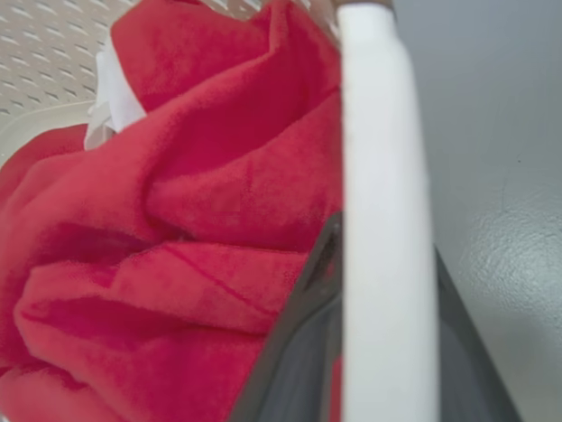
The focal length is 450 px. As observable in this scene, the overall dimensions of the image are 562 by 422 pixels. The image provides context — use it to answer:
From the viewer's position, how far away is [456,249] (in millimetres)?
172

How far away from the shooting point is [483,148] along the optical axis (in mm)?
171

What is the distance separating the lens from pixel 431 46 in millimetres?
183

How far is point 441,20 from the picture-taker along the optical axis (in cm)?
18.2

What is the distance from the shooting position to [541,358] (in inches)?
6.22

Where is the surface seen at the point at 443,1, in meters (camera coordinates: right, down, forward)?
(0.072, -0.093, 0.183)

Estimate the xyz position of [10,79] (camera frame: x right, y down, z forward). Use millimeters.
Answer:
(-132, -65, 236)

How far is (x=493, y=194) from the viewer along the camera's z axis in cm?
16.8

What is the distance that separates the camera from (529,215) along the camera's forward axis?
16.3 centimetres

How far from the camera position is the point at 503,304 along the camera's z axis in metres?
0.165

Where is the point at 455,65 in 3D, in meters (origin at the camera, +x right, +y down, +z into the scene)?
(0.075, -0.063, 0.178)

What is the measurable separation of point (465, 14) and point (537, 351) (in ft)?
0.468

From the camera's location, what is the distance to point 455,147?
6.88 inches
